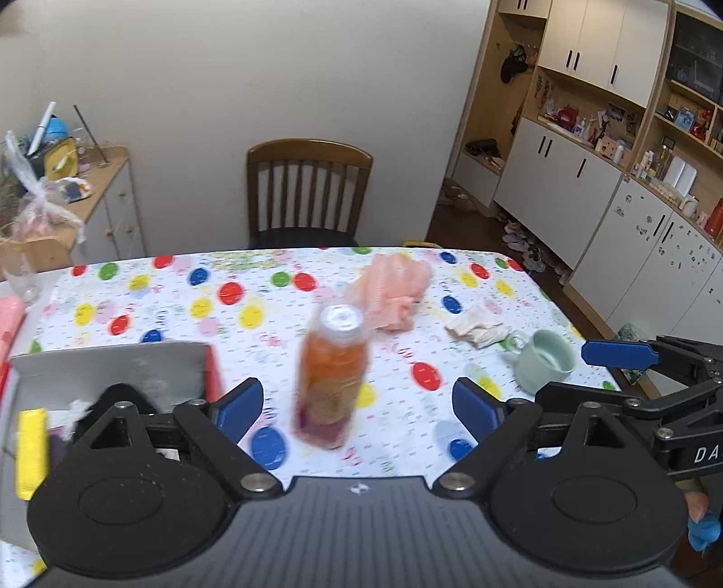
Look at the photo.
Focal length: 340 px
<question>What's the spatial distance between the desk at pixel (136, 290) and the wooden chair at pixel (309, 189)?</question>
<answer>86.0 cm</answer>
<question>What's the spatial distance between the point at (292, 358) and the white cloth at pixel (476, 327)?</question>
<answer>28.9 cm</answer>
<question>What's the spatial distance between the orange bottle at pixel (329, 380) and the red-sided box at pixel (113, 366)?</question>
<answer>23.5 cm</answer>
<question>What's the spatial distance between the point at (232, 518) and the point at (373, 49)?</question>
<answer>125.1 cm</answer>
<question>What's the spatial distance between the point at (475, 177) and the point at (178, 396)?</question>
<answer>297.3 cm</answer>
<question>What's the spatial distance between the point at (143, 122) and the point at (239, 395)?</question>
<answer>114.2 cm</answer>
